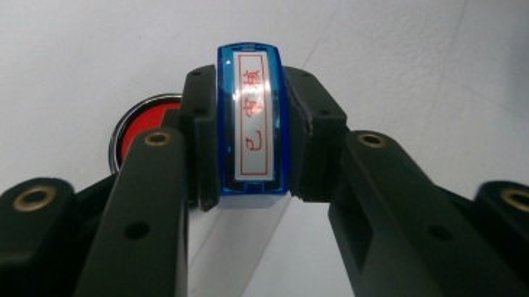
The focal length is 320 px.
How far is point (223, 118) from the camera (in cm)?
9.9
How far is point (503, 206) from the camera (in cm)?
6.0
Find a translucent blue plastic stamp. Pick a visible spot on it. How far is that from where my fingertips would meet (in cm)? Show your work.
Where the fingertips would meet: pixel (239, 109), depth ≈ 10.8 cm
Translucent blue plastic stamp: pixel (252, 105), depth ≈ 9.9 cm
Ahead = object depth - fingertip depth = 9.9 - 10.8 = -0.9 cm
Right of the fingertips ≈ 0.4 cm
Down from the fingertips ≈ -0.1 cm
Total distance = √(ahead² + right² + down²) = √((-0.9)² + 0.4² + (-0.1)²) = 1.0 cm
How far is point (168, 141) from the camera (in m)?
0.079
